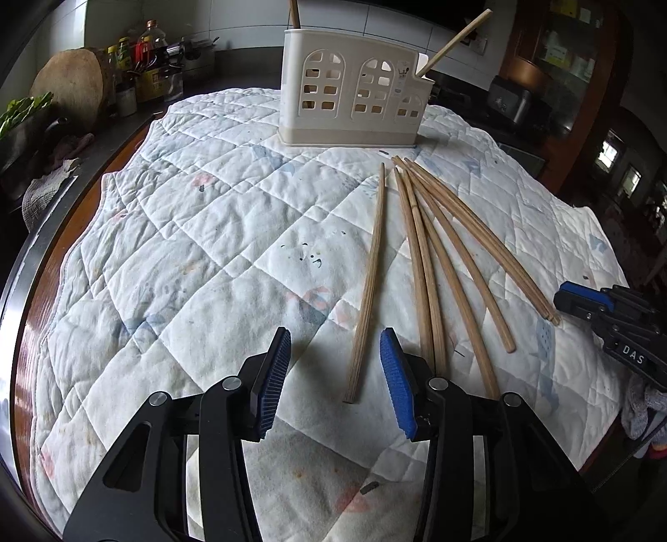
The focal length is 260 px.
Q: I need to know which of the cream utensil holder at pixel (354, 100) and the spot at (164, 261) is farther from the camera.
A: cream utensil holder at pixel (354, 100)
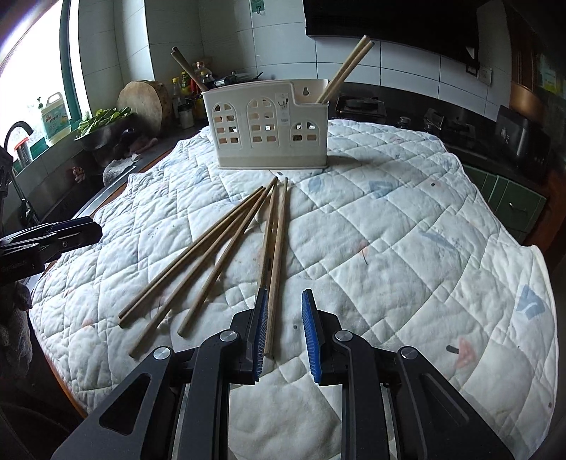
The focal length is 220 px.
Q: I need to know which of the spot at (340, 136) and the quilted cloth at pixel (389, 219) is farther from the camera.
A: spot at (340, 136)
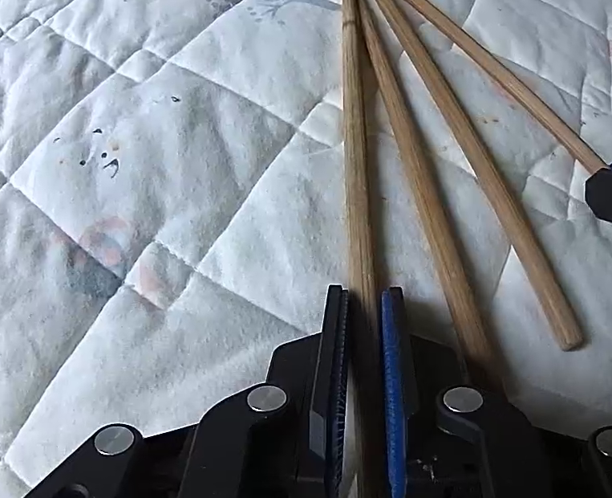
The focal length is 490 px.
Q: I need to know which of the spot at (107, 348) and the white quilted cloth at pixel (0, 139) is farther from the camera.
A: white quilted cloth at pixel (0, 139)
